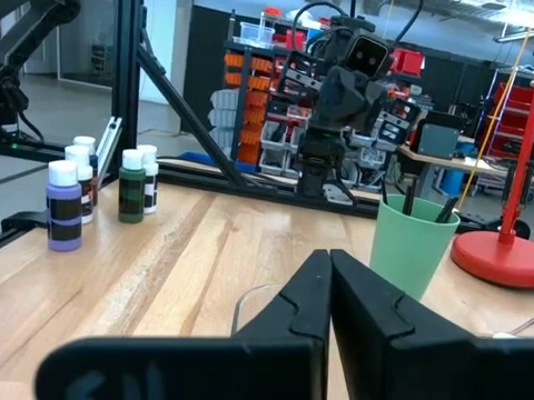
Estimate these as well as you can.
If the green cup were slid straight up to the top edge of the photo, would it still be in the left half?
No
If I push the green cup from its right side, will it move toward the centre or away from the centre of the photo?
Toward the centre
